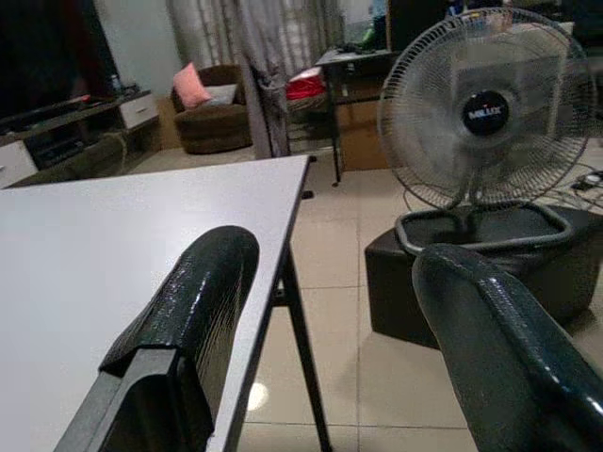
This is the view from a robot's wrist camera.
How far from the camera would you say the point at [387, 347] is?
The point at [387, 347] sits about 102.7 centimeters away.
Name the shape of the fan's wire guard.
Round, like a circle.
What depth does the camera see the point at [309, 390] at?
I'd say 76.8 centimeters.
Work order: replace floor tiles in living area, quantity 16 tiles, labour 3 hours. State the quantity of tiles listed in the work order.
The work order lists 16 tiles.
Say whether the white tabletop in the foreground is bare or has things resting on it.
The visible part of the white tabletop is bare.
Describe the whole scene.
This is an indoor room with a shiny tiled floor, seen from between two dark gripper fingers. A white-topped table is on the left, and a fan sits on a low black block-shaped seat on the right. In the background there are curtains, a brown armchair with cushions, and a desk.
